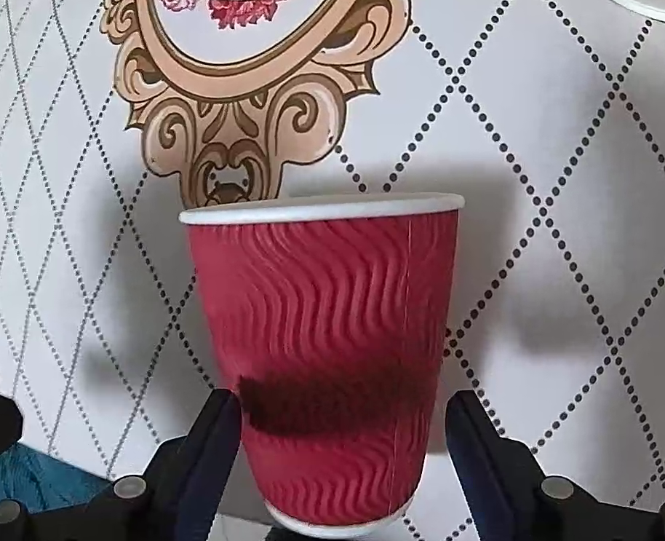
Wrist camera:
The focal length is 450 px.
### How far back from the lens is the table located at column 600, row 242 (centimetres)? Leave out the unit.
14.9

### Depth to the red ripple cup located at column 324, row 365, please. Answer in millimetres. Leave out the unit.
108

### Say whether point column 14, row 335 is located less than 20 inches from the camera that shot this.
yes

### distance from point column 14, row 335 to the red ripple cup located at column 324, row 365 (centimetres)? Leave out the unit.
28.6

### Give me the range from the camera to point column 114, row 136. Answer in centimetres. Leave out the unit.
22.3

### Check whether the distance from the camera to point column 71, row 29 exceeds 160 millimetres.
yes

